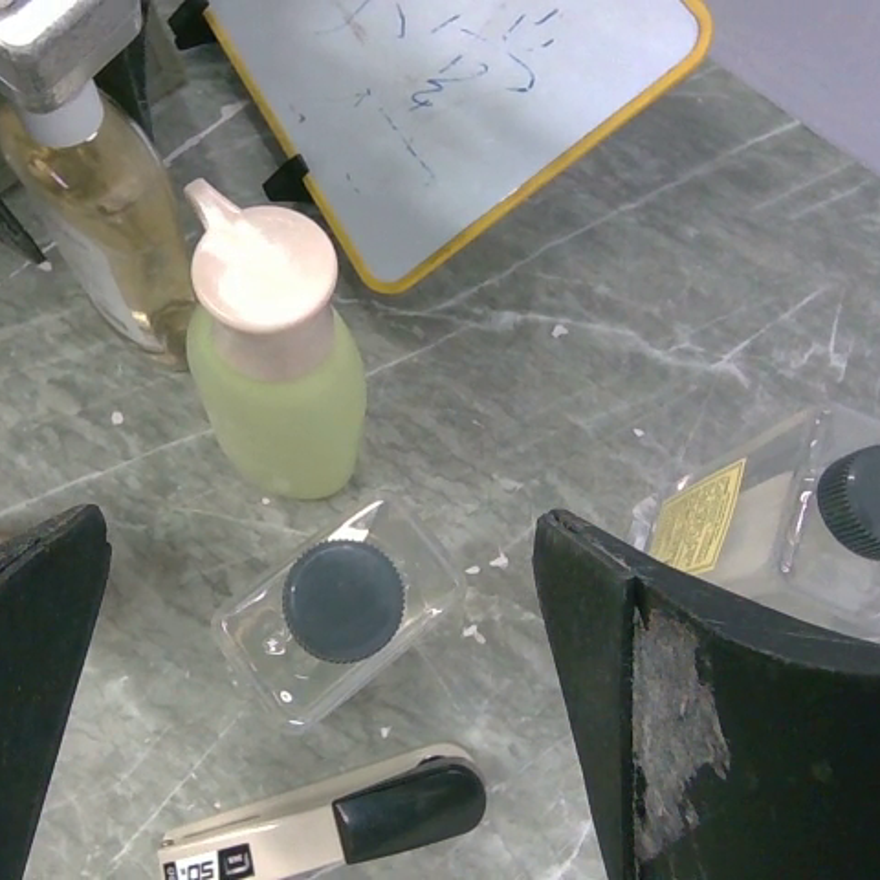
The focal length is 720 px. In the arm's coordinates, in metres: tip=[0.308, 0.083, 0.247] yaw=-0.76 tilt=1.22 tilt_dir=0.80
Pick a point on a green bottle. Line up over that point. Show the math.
Green bottle: at (274, 358)
Where the gripper would land: (328, 565)
Error right in the picture: about -0.019 m
Error up in the picture: about 0.074 m
Picture right, in the arm's axes = (cos(yaw), sin(yaw)) = (cos(-0.76), sin(-0.76)) = (0.725, -0.689)
Picture up, in the arm's axes = (-sin(yaw), cos(yaw)) = (0.689, 0.725)
Move = error right * picture right + error up * picture up = -0.019 * (0.725, -0.689) + 0.074 * (0.689, 0.725) = (0.037, 0.067) m
Goal = tip + move = (0.308, 0.083) + (0.037, 0.067) = (0.345, 0.150) m
Length of the move = sqrt(0.037^2 + 0.067^2) = 0.077 m
Lined up already (within 0.02 m)? 0.077 >= 0.02, so no
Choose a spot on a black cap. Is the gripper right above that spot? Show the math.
Black cap: at (343, 587)
Where the gripper would land: (328, 565)
Error right in the picture: about 0.004 m
Error up in the picture: about -0.007 m
Picture right, in the arm's axes = (cos(yaw), sin(yaw)) = (cos(-0.76), sin(-0.76)) = (0.725, -0.689)
Picture up, in the arm's axes = (-sin(yaw), cos(yaw)) = (0.689, 0.725)
Move = error right * picture right + error up * picture up = 0.004 * (0.725, -0.689) + (-0.007) * (0.689, 0.725) = (-0.002, -0.008) m
Goal = tip + move = (0.308, 0.083) + (-0.002, -0.008) = (0.306, 0.075) m
Length of the move = sqrt((-0.002)^2 + (-0.008)^2) = 0.008 m
Lined up (within 0.02 m)? 0.008 < 0.02, so yes
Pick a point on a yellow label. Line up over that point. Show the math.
Yellow label: at (693, 521)
Where the gripper would land: (328, 565)
Error right in the picture: about 0.159 m
Error up in the picture: about 0.035 m
Picture right, in the arm's axes = (cos(yaw), sin(yaw)) = (cos(-0.76), sin(-0.76)) = (0.725, -0.689)
Picture up, in the arm's axes = (-sin(yaw), cos(yaw)) = (0.689, 0.725)
Move = error right * picture right + error up * picture up = 0.159 * (0.725, -0.689) + 0.035 * (0.689, 0.725) = (0.139, -0.084) m
Goal = tip + move = (0.308, 0.083) + (0.139, -0.084) = (0.447, -0.001) m
Length of the move = sqrt(0.139^2 + (-0.084)^2) = 0.162 m
Lined up already (within 0.02 m)? 0.162 >= 0.02, so no
